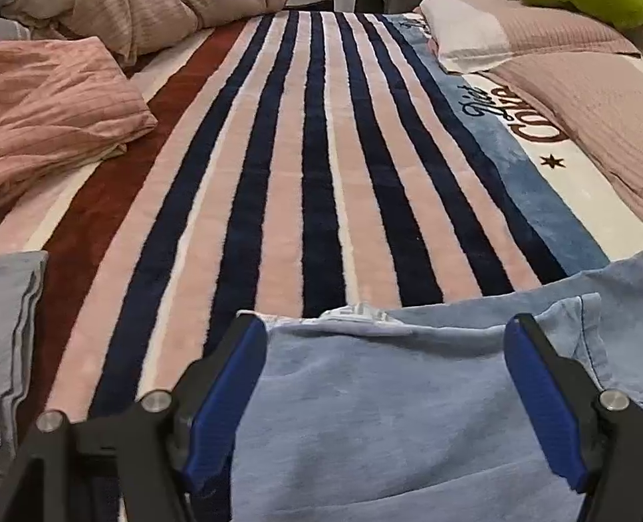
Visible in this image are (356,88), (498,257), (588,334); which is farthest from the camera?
(356,88)

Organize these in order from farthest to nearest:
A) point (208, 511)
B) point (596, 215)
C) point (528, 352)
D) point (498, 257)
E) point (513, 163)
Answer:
point (513, 163), point (596, 215), point (498, 257), point (208, 511), point (528, 352)

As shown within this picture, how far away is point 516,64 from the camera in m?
0.648

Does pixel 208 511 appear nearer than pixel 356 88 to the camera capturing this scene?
Yes

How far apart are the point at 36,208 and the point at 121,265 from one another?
0.504 ft

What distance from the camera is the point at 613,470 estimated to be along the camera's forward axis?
52 millimetres

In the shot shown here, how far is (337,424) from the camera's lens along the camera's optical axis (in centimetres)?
18.1

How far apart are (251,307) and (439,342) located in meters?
0.135

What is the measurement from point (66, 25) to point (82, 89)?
275 mm

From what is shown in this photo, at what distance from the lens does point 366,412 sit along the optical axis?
0.188 m

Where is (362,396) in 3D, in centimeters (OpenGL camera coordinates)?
(1.8, -6.8, -19.4)

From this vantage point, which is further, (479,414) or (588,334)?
(588,334)

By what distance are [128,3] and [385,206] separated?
599 mm

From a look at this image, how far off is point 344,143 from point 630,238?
35.7cm

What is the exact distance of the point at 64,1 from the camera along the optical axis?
485mm

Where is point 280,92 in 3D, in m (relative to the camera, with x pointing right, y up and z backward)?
(-0.069, 0.259, -0.596)

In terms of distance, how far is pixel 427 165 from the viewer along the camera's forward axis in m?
0.452

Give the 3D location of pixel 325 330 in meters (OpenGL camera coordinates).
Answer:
(0.002, -0.038, -0.222)

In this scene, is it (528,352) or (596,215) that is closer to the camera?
(528,352)

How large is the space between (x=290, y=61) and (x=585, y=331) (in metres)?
0.700

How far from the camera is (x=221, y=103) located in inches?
21.93

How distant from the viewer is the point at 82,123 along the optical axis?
0.400 meters

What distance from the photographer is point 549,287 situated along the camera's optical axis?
0.859 ft
